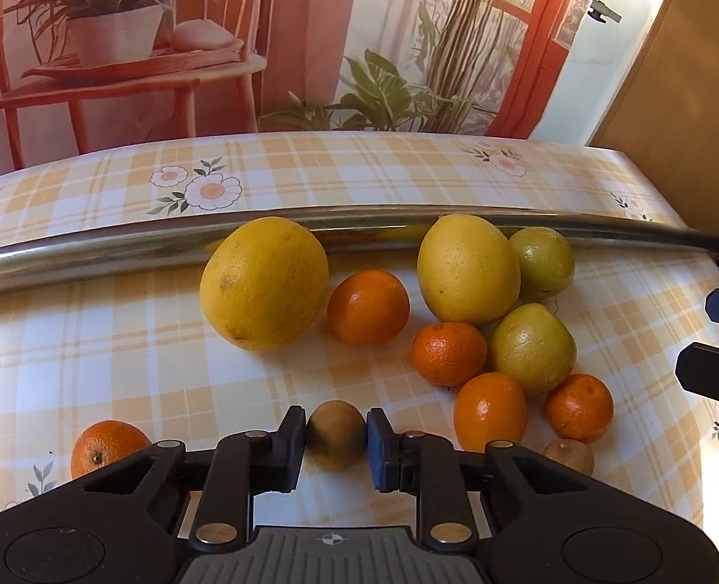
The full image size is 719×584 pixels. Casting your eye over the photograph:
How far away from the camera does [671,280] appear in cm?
30.7

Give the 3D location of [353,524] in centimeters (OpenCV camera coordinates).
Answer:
(-0.1, 9.6, 14.5)

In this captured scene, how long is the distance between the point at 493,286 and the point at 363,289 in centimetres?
6.4

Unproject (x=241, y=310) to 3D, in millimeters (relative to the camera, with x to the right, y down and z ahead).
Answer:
(-46, 7, 152)

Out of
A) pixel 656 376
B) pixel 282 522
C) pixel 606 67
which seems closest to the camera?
pixel 282 522

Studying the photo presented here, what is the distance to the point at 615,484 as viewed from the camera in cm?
17.4

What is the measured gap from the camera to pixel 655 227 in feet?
1.020

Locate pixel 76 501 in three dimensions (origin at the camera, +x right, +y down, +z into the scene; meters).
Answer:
(-0.054, 0.040, 0.054)

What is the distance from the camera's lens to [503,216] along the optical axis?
0.806 feet

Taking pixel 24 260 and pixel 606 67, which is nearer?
pixel 24 260

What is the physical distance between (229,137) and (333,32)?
1.029 feet

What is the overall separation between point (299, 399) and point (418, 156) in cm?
23.8

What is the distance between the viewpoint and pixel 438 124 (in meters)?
0.632

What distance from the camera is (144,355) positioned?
169mm

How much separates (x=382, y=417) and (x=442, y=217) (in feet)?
0.384

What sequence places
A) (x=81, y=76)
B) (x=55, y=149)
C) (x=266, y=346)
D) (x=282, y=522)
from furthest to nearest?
(x=55, y=149)
(x=81, y=76)
(x=266, y=346)
(x=282, y=522)

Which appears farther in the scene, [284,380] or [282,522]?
[284,380]

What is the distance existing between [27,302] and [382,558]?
0.742 feet

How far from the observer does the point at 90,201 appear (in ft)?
0.738

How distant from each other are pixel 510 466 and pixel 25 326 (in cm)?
23.0

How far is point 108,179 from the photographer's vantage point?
24.1 centimetres

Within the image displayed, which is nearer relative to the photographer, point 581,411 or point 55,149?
point 581,411

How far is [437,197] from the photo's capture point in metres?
0.290
